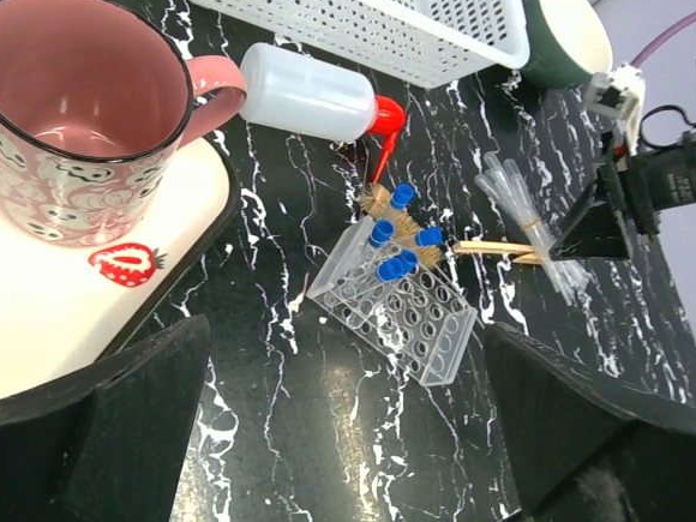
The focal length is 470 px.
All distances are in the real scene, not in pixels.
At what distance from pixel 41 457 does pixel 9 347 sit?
23.3 cm

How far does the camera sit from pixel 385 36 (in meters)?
0.410

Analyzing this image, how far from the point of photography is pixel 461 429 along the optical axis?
1.334ft

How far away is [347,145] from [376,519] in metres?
0.312

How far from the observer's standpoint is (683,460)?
60 mm

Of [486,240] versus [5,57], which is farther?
[486,240]

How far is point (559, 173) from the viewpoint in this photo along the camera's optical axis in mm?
621

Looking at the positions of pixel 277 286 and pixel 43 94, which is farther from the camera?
pixel 277 286

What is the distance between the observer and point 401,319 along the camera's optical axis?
0.404 meters

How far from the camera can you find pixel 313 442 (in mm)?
332

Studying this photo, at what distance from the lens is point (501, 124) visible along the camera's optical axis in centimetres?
58.1

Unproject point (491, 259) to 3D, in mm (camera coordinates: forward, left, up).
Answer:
(494, -152, 1)

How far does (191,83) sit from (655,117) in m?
0.834

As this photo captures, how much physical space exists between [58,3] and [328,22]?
234 mm

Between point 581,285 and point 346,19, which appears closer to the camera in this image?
point 346,19

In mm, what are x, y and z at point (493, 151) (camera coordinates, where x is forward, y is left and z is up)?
(555, -174, 130)

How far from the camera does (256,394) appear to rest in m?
0.322

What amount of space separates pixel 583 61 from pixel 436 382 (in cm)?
53.6

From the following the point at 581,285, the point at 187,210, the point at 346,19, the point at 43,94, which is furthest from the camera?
the point at 581,285

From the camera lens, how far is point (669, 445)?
63mm

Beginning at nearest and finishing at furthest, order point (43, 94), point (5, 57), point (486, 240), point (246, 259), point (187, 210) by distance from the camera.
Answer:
point (5, 57), point (43, 94), point (187, 210), point (246, 259), point (486, 240)

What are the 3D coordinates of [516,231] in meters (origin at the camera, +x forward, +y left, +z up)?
(0.532, -0.193, 0.034)

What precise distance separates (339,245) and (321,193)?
4.9 cm
